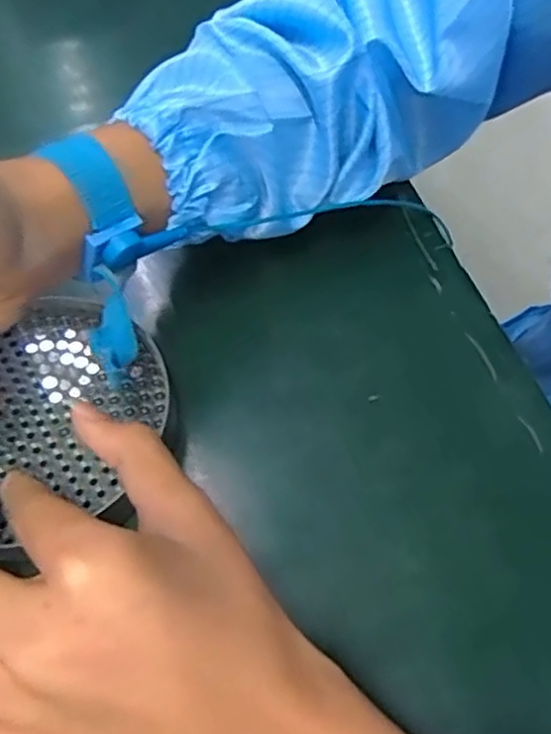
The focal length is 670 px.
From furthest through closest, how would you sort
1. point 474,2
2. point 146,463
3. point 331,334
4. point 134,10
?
point 134,10
point 331,334
point 474,2
point 146,463

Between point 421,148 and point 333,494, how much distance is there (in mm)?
189

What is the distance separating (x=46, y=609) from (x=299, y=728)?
81 millimetres

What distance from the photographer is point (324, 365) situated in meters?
0.310

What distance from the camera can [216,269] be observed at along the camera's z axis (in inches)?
13.81

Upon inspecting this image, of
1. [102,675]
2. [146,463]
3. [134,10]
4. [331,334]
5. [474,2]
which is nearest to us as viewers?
[102,675]

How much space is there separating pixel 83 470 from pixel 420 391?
149mm

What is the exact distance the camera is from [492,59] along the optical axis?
0.289 m

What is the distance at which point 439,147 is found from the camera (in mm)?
353

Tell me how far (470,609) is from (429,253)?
7.00 inches

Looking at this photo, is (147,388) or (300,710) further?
(147,388)

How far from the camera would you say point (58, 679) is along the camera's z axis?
0.183m

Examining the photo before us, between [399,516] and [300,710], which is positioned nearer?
[300,710]

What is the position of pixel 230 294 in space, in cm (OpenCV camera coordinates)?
(-2.2, -3.6, 34.4)

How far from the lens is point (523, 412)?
29.2cm

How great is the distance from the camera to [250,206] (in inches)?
11.59

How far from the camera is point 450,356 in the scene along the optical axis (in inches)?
12.14

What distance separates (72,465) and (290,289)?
135 mm

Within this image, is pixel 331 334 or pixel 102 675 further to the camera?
pixel 331 334

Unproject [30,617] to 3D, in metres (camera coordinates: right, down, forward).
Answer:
(-0.067, 0.069, 0.186)

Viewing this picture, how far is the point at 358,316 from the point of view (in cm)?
32.4

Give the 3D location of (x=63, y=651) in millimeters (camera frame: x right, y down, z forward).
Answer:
(-57, 77, 183)
